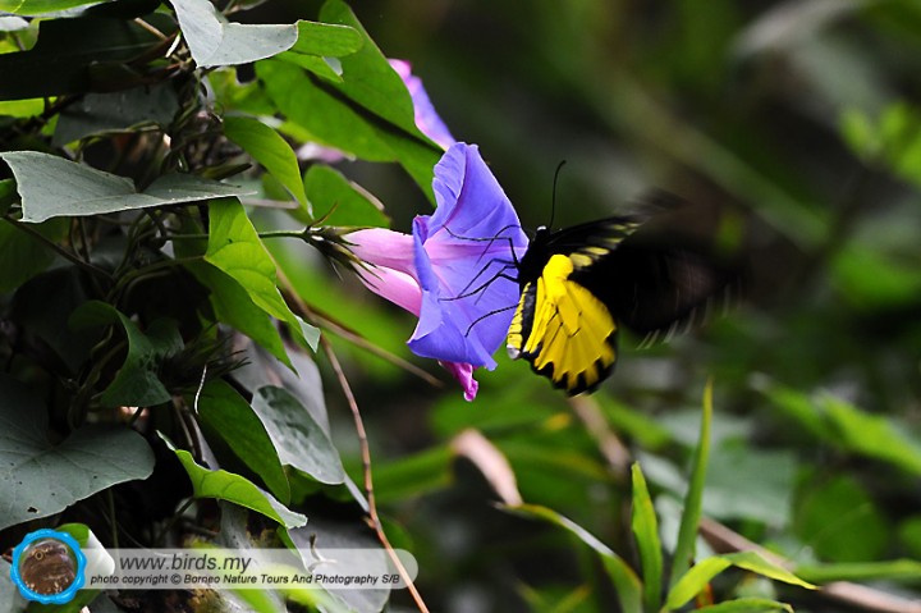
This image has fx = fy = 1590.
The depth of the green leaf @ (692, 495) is 52 cm.
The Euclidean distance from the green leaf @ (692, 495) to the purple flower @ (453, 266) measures 12 cm.
